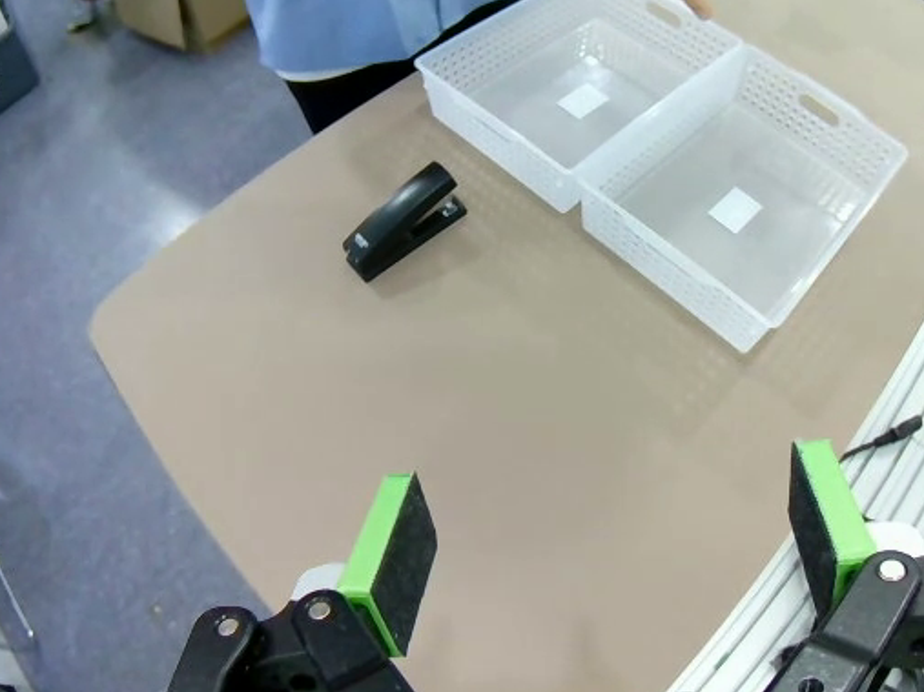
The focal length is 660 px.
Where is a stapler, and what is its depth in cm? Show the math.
Pixel: (405, 221)
Endpoints: (352, 266), (455, 182)
Apparent size = √((455 − 352)² + (266 − 182)²) = 133 px
True size ≈ 11.7 cm
Depth = focal length × true size ÷ apparent size = 660 × 11.7 ÷ 133 = 58.1 cm
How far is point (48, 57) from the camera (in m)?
2.12
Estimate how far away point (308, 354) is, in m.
0.54
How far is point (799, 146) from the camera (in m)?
0.70
